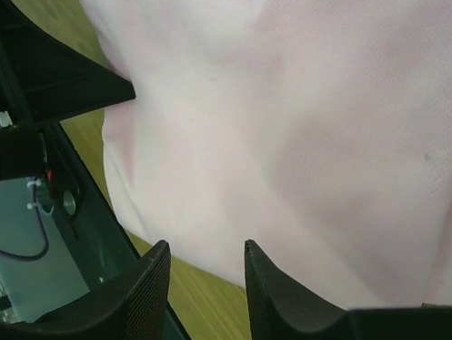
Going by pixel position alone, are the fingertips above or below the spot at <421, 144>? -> below
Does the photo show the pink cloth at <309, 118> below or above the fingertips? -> above
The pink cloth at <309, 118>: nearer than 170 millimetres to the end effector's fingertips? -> yes
